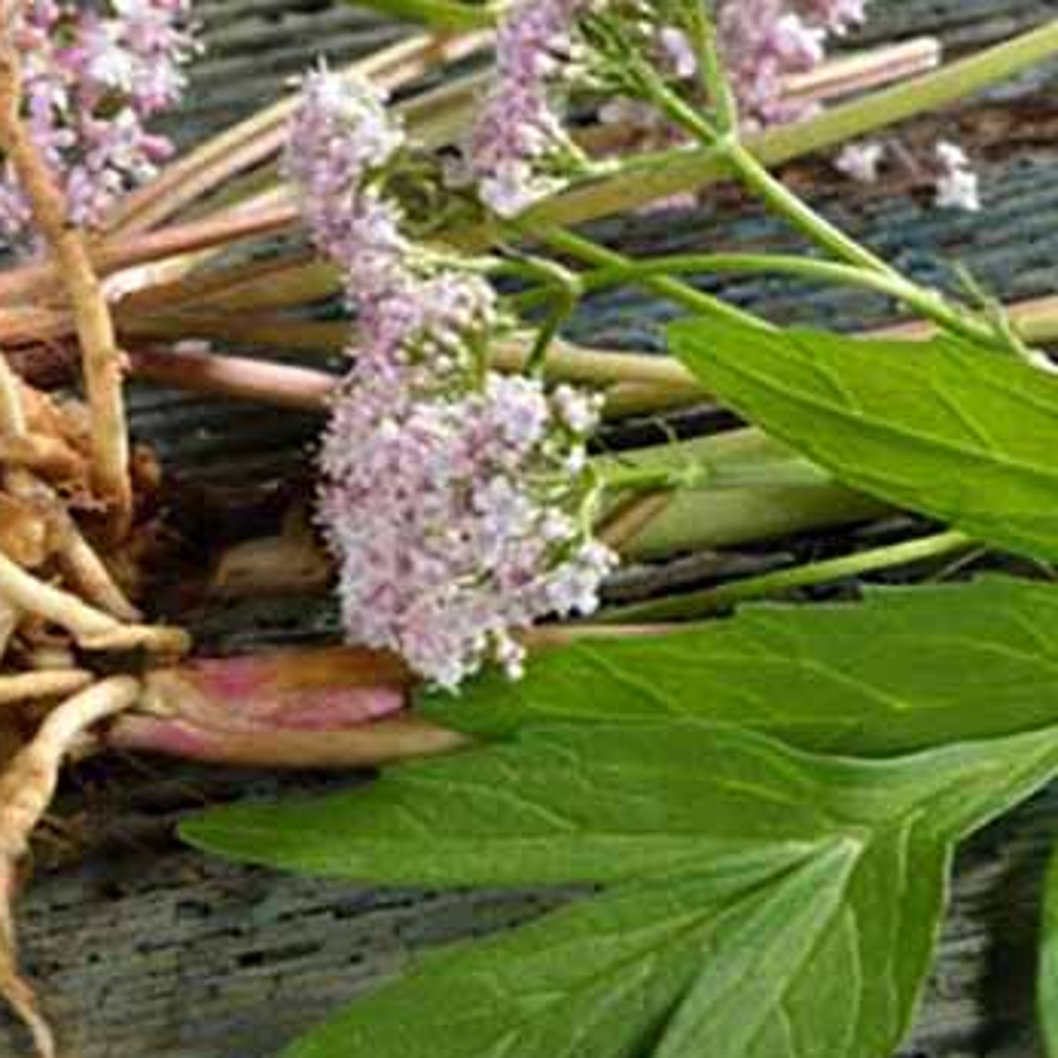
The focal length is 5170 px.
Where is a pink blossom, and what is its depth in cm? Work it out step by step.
Pixel: (431, 428)
Endpoints: (327, 74), (504, 666)
Apparent size = sqrt((504 - 327)**2 + (666 - 74)**2) = 618 px
Physical size ~ 7.0 cm
Depth = focal length * physical size / apparent size = 5170 * 7.0 / 618 = 58.6 cm
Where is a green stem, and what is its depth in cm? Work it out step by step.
Pixel: (800, 269)
Endpoints: (586, 275), (992, 330)
Apparent size = sqrt((992 - 586)**2 + (330 - 275)**2) = 410 px
Physical size ~ 4.6 cm
Depth = focal length * physical size / apparent size = 5170 * 4.6 / 410 = 58.0 cm
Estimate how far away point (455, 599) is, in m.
0.58
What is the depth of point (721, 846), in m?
0.57
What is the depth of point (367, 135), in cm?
59.7
